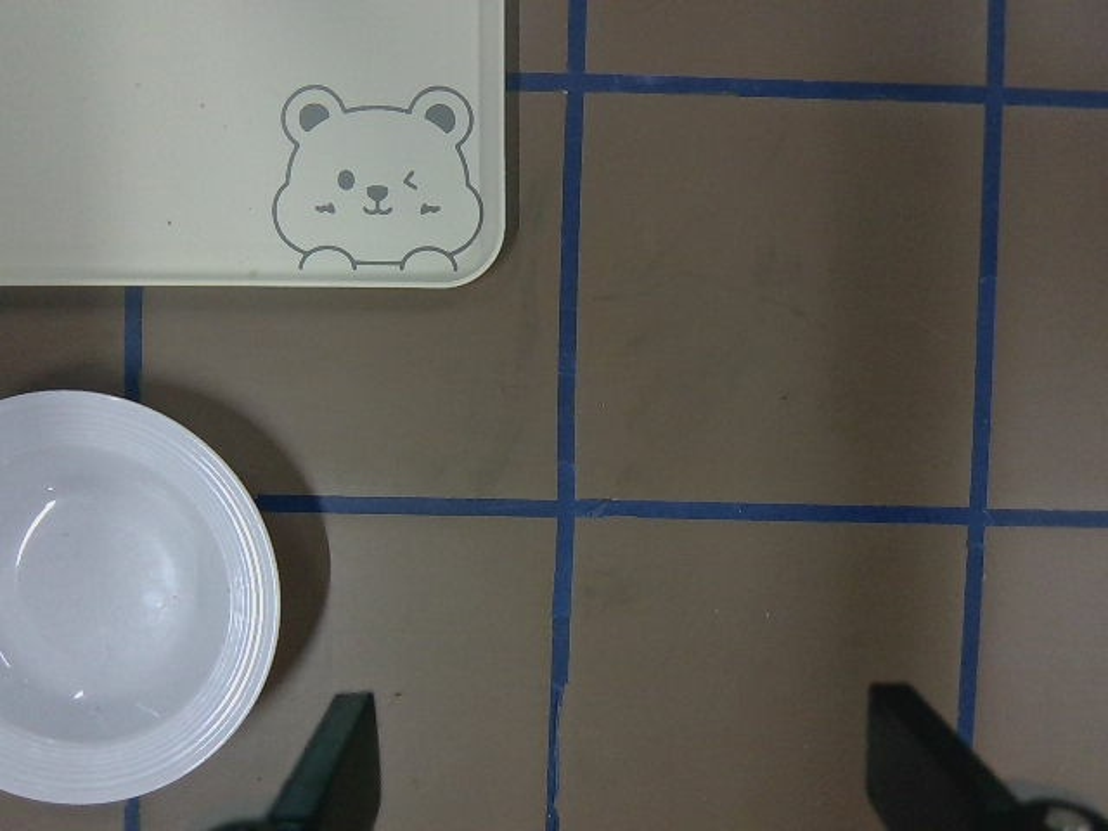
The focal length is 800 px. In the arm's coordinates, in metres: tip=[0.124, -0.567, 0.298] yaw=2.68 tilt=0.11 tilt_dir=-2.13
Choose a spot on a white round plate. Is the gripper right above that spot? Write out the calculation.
White round plate: at (123, 596)
Where the gripper would land: (577, 525)
Offset right in the picture ≈ -0.252 m
Offset up in the picture ≈ -0.034 m
Picture right, in the arm's axes = (cos(yaw), sin(yaw)) = (cos(2.68), sin(2.68)) = (-0.895, 0.445)
Picture up, in the arm's axes = (-sin(yaw), cos(yaw)) = (-0.445, -0.895)
Move = offset right × picture right + offset up × picture up = -0.252 × (-0.895, 0.445) + (-0.034) × (-0.445, -0.895) = (0.241, -0.082) m
New position = tip + move = (0.124, -0.567) + (0.241, -0.082) = (0.365, -0.649) m
Length of the move = √(0.241² + (-0.082)²) = 0.255 m
Lined up (within 0.02 m)? 0.255 ≥ 0.02, so no
